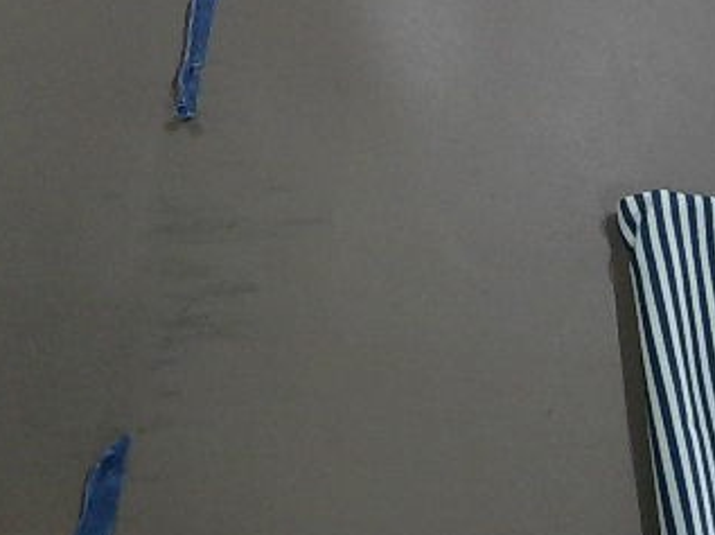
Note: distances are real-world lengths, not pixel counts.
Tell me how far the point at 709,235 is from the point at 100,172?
21.5 cm

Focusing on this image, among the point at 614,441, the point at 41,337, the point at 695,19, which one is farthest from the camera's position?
the point at 695,19

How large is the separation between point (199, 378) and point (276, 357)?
24 millimetres

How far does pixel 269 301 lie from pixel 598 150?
14.1 cm

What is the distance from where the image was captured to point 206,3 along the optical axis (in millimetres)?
378

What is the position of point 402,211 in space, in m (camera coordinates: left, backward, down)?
(-0.016, -0.363, -0.020)

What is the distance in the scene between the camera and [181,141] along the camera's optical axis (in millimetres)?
356

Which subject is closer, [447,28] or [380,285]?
[380,285]

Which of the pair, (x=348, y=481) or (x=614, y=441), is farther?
(x=614, y=441)

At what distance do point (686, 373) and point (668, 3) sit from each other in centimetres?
16.5

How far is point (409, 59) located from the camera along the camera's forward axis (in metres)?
0.388

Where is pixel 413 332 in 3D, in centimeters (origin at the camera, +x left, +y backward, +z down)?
(-1.9, -34.6, 2.2)

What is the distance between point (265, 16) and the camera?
382 millimetres

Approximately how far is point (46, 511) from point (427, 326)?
0.126 metres

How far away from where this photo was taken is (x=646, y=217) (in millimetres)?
379

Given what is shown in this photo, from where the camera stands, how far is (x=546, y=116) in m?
0.392

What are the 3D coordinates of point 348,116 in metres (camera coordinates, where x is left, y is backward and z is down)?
(0.003, -0.373, -0.054)

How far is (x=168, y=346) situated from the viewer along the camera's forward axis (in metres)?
0.328

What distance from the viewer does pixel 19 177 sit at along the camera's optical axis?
1.113 ft

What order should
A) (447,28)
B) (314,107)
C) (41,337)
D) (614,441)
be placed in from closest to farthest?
(41,337)
(614,441)
(314,107)
(447,28)

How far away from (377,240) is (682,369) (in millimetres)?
115

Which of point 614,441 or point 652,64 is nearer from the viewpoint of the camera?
point 614,441

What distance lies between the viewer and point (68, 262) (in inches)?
13.07
